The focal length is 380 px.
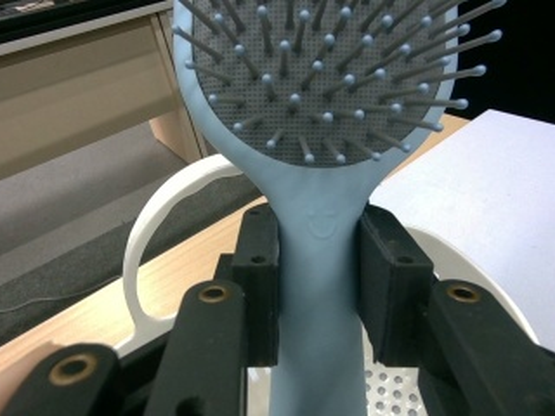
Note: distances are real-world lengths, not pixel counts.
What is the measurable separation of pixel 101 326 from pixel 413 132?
30.7cm

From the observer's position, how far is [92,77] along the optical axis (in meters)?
1.327

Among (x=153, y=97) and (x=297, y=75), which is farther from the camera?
(x=153, y=97)

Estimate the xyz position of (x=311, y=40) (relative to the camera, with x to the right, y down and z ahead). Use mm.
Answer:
(7, -36, 81)

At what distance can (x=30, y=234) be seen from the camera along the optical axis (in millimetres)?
1609

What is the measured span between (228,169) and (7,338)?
1416mm

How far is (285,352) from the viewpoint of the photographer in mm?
97

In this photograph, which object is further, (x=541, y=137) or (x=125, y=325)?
(x=541, y=137)

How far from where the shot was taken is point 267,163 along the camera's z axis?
0.089 m

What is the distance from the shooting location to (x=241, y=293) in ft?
0.233

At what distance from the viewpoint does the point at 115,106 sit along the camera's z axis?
4.677 feet

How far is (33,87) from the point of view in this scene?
1241 mm

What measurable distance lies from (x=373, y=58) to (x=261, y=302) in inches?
2.29

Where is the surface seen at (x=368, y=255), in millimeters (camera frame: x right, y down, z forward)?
(21, 11, 88)

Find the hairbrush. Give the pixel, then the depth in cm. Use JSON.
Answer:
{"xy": [316, 260], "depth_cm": 9.3}

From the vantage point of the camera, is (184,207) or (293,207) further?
(184,207)

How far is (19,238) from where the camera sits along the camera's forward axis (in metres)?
1.604

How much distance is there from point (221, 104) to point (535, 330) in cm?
24.7
